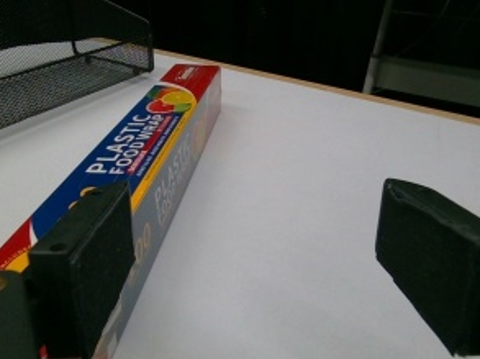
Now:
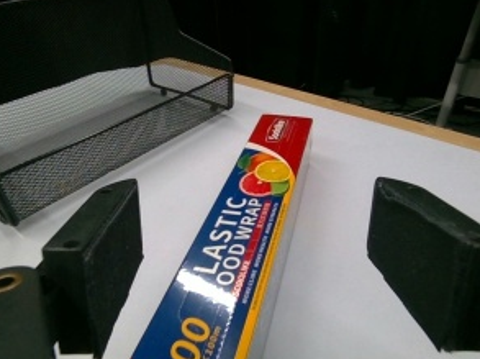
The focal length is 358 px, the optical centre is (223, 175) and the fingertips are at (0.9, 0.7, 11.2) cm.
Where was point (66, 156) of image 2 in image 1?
out of view
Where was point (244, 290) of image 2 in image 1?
[139, 168]
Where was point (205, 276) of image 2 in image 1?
[106, 162]
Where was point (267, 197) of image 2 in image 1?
[169, 113]
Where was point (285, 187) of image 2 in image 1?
[187, 107]
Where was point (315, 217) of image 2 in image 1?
[222, 147]
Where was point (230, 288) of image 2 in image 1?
[127, 167]
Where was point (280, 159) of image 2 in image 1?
[186, 91]
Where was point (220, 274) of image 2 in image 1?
[119, 160]
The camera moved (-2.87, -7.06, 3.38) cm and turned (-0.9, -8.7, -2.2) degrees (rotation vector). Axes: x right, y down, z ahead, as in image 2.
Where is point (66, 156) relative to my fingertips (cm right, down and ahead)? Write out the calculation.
Same point in image 1: out of view, so can't triangulate
Depth ≈ 32.8 cm
Right of the camera = (x - centre x) × depth / focal length = (66 - 223) × 32.8 / 358 = -14.4 cm
Down from the camera = (y - centre y) × depth / focal length = (156 - 175) × 32.8 / 358 = -1.7 cm
From the fingertips = (right, down, depth) - fingertips = (-14.4, -1.7, 32.8) - (0.9, 0.7, 11.2) = (-15.3, -2.4, 21.6) cm
Is that point where the fingertips would close? no
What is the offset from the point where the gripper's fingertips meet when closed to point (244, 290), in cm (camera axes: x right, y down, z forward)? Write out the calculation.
Same point in image 1: (139, 168)
Lens distortion: small
Without the rotation = (139, 168) rotated by (0.9, 8.7, 2.2) degrees = (195, 160)
Parallax in y = 160 - 290 = -130 px
Pixels from centre = 160 - 175 = -15 px
Depth = (focal length × move down - pixels from centre × move ahead) / parallax = (358 × (-7.06) - (-15) × 3.38) / (-130) = (-2527.48 - (-50.7)) / (-130) = -2476.78 / (-130) = 19.1 cm
Right of the camera = (x - centre x) × depth / focal length = (244 - 223) × 19.1 / 358 = 1.1 cm
Down from the camera = (y - centre y) × depth / focal length = (290 - 175) × 19.1 / 358 = 6.1 cm
From the fingertips = (right, down, depth) - fingertips = (1.1, 6.1, 19.1) - (0.9, 0.7, 11.2) = (0.2, 5.4, 7.9) cm
Is that point where the fingertips would close? no
